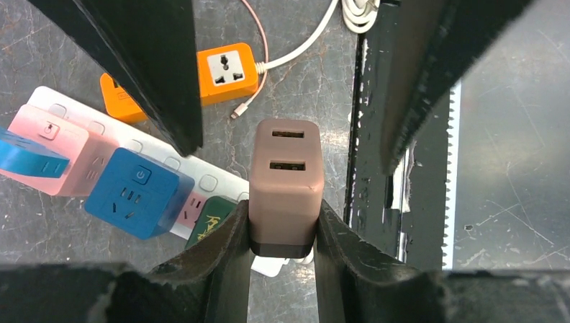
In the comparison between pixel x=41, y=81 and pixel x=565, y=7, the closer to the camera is pixel x=41, y=81.
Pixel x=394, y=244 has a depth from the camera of 35.5 centimeters.
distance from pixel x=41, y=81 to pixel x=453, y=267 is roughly 51.0 centimeters
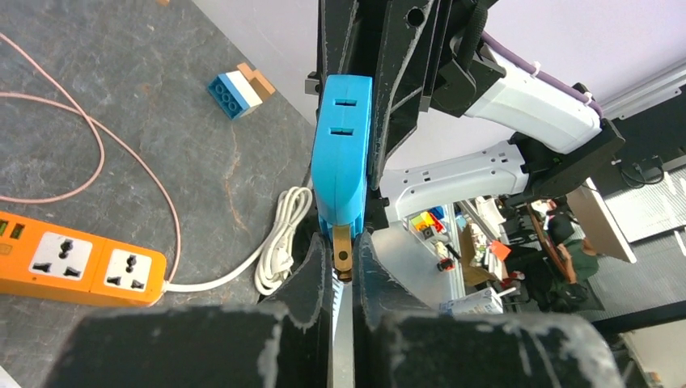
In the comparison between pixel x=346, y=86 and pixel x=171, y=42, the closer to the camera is pixel x=346, y=86.
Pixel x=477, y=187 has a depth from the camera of 46.7 centimeters.
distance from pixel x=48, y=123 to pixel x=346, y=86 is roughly 36.6 centimeters
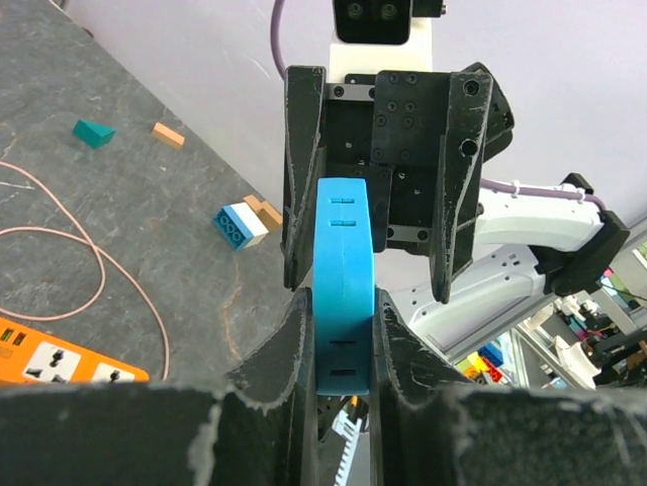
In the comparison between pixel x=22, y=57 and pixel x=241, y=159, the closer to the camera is pixel x=22, y=57.
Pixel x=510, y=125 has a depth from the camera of 30.8 centimeters.
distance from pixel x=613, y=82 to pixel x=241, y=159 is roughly 64.9 centimeters
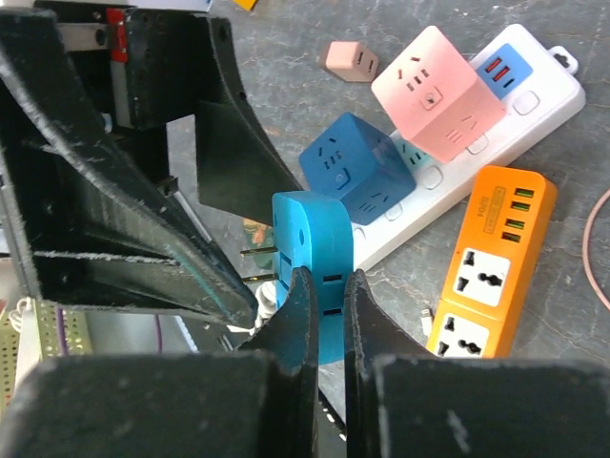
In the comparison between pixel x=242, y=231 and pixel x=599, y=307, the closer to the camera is pixel x=599, y=307.
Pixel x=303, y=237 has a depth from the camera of 14.9 centimeters.
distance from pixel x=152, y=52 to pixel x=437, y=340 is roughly 25.3 centimeters
